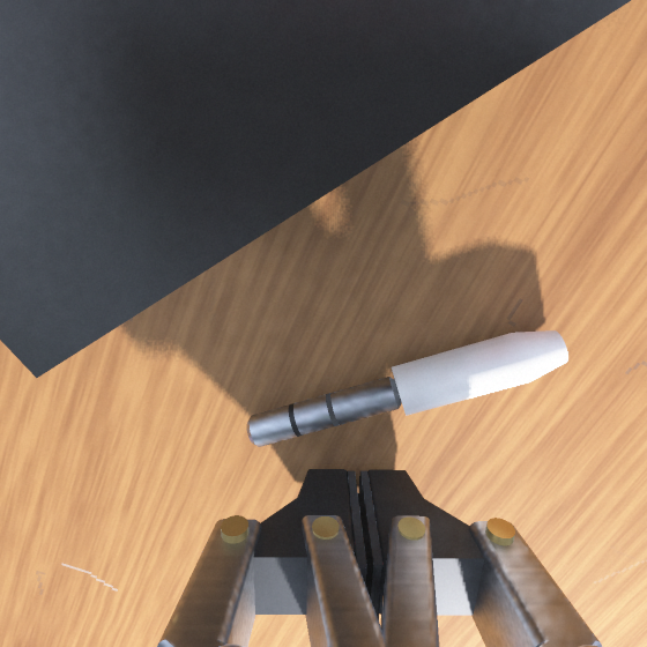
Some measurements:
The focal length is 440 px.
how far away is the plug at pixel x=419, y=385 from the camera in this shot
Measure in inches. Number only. 3.1
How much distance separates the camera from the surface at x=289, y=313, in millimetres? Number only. 83
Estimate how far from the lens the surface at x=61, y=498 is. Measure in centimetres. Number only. 9.9
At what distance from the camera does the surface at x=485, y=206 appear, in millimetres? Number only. 75
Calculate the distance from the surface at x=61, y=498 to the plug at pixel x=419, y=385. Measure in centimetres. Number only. 8.5
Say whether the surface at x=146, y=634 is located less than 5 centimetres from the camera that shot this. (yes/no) no
